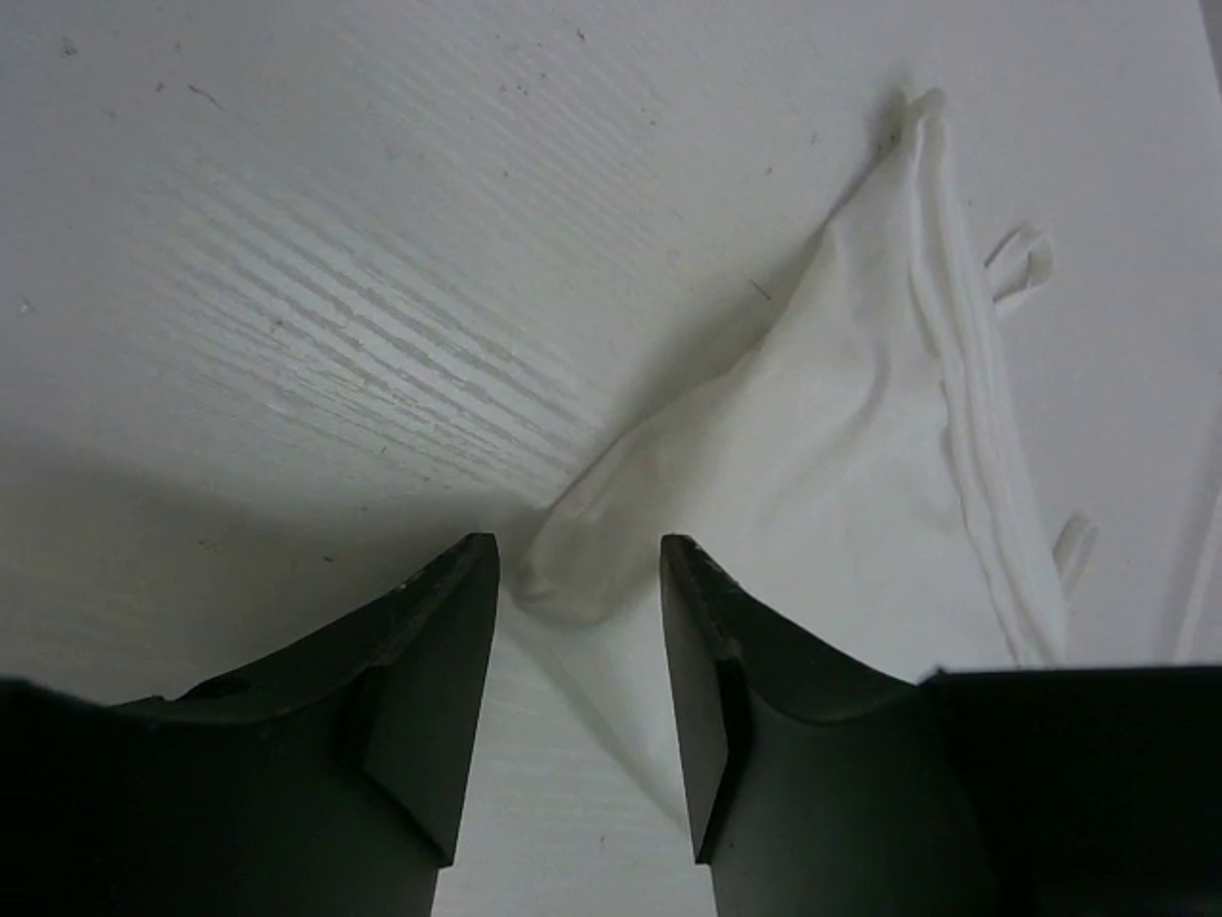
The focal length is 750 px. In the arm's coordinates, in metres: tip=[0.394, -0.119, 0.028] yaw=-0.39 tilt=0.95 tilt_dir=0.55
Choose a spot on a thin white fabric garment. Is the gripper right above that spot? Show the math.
Thin white fabric garment: pixel (846, 469)
Going straight down, the gripper lands at: (530, 537)
Error right in the image ~ 0.117 m
Error up in the image ~ 0.003 m
Image right, in the arm's axes = (cos(yaw), sin(yaw)) = (cos(-0.39), sin(-0.39)) = (0.925, -0.380)
Image up, in the arm's axes = (-sin(yaw), cos(yaw)) = (0.380, 0.925)
Move = error right * image right + error up * image up = 0.117 * (0.925, -0.380) + 0.003 * (0.380, 0.925) = (0.109, -0.042) m
Target = tip + move = (0.394, -0.119) + (0.109, -0.042) = (0.503, -0.161) m
Distance to move = sqrt(0.109**2 + (-0.042)**2) = 0.117 m
Lined up (within 0.02 m)? 0.117 >= 0.02, so no
